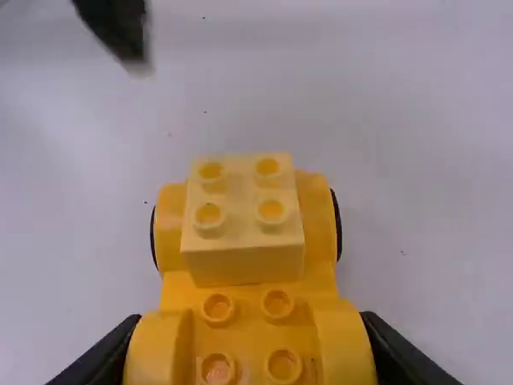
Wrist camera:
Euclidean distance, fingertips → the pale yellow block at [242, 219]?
~1.4 in.
